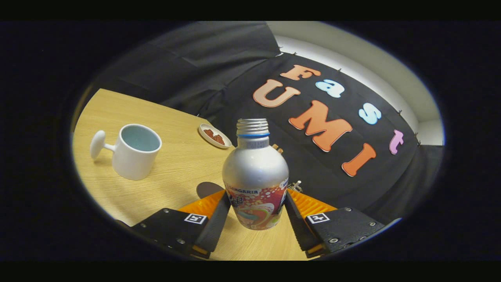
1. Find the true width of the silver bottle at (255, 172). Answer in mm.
61 mm
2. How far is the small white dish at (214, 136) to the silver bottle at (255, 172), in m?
0.555 m
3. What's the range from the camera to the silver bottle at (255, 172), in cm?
10.1 cm
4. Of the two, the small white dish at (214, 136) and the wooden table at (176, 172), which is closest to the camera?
The wooden table
